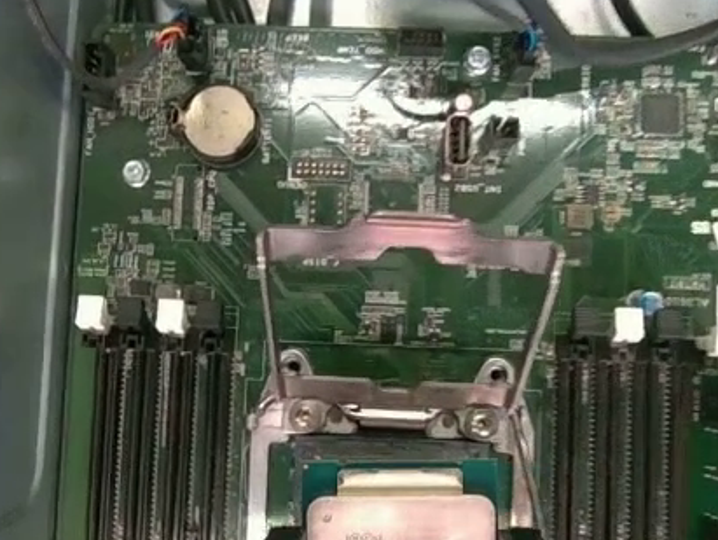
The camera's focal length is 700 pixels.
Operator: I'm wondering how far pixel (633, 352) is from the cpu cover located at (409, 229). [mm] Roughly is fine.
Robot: I get 83 mm.
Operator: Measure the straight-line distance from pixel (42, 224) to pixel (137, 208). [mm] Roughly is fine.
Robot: Close to 25 mm.
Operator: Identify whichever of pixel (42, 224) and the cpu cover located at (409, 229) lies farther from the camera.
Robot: Pixel (42, 224) is more distant.
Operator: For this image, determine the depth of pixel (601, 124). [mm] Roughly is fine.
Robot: Depth: 194 mm.
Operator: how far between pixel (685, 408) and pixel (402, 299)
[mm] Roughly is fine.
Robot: My estimate is 79 mm.
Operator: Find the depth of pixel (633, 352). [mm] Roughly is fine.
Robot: Looks like 179 mm.
